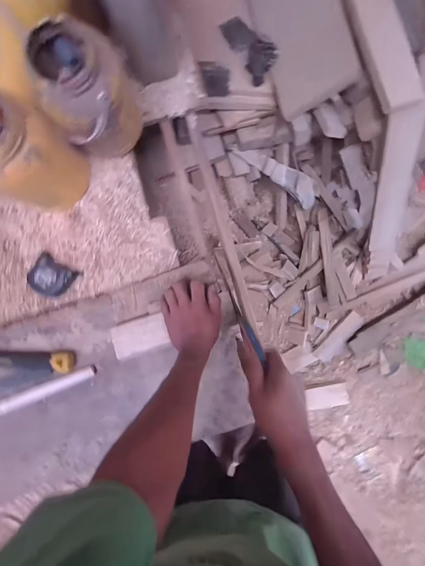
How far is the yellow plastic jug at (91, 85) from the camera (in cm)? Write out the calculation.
Endpoints: (57, 15), (121, 156)
Actual size ≈ 29.1 cm
Apparent size = √((121 − 57)² + (156 − 15)²) = 155 px
Focal length ≈ 270 px
Distance from the camera = focal length × actual size ÷ apparent size = 270 × 29.1 ÷ 155 = 50.7 cm
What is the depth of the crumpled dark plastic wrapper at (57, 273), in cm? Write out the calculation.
Endpoints: (32, 266), (69, 289)
Actual size ≈ 9.3 cm
Apparent size = √((69 − 32)² + (289 − 266)²) = 44 px
Distance from the camera = focal length × actual size ÷ apparent size = 270 × 9.3 ÷ 44 = 57.1 cm
